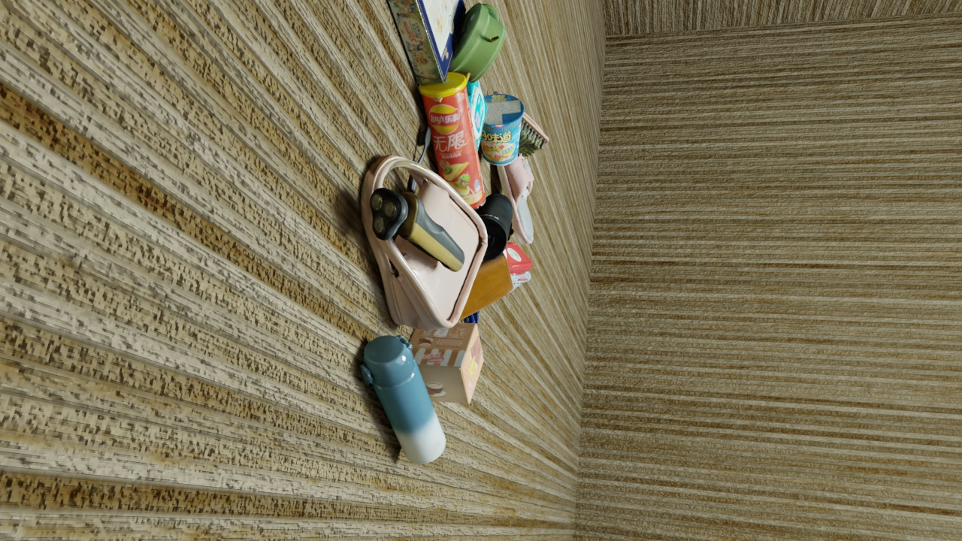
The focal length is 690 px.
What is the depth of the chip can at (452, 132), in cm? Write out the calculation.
Edges: (451, 71), (472, 208)
Real size parallel to the image plane: about 21.6 cm
Apparent size = sqrt((472 - 451)^2 + (208 - 71)^2) = 139 px
Distance from the camera = focal length * real size / apparent size = 690 * 21.6 / 139 = 107.2 cm
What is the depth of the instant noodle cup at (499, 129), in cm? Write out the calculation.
Edges: (505, 93), (498, 165)
Real size parallel to the image plane: about 13.8 cm
Apparent size = sqrt((505 - 498)^2 + (165 - 93)^2) = 72 px
Distance from the camera = focal length * real size / apparent size = 690 * 13.8 / 72 = 132.2 cm
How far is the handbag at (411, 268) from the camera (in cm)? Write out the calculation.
Edges: (398, 155), (451, 327)
Real size parallel to the image plane: about 24.2 cm
Apparent size = sqrt((451 - 398)^2 + (327 - 155)^2) = 180 px
Distance from the camera = focal length * real size / apparent size = 690 * 24.2 / 180 = 92.8 cm
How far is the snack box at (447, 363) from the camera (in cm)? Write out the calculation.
Edges: (460, 322), (459, 403)
Real size parallel to the image plane: about 12.0 cm
Apparent size = sqrt((460 - 459)^2 + (403 - 322)^2) = 81 px
Distance from the camera = focal length * real size / apparent size = 690 * 12.0 / 81 = 102.2 cm
